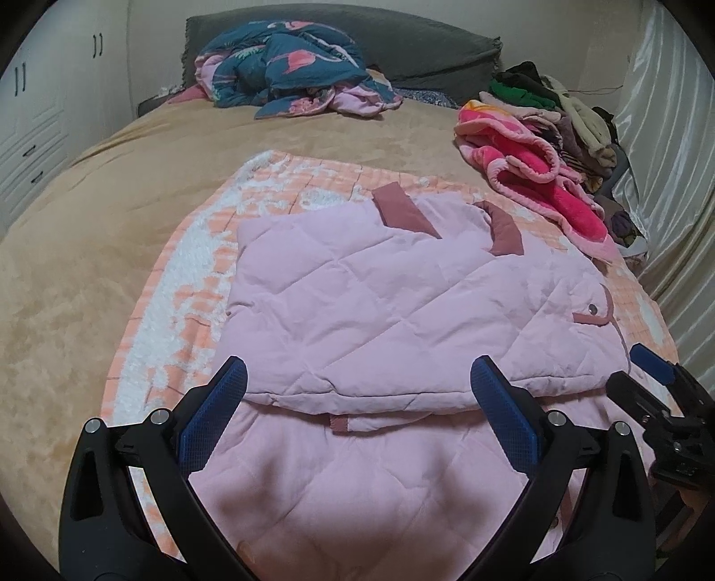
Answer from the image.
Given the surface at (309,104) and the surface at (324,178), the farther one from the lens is the surface at (309,104).
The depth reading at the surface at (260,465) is 14.6 centimetres.
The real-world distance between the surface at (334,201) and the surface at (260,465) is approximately 36.7 centimetres.
